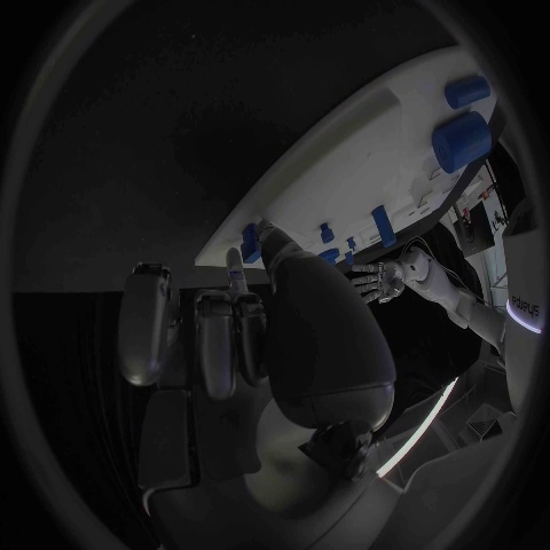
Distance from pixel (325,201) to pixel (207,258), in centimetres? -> 14.9 cm
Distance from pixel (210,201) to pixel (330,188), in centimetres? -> 10.4 cm
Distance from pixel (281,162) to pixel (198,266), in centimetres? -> 16.9 cm
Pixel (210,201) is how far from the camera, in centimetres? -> 12.2 cm
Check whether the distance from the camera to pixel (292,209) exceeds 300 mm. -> No
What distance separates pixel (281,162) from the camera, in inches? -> 3.9 in
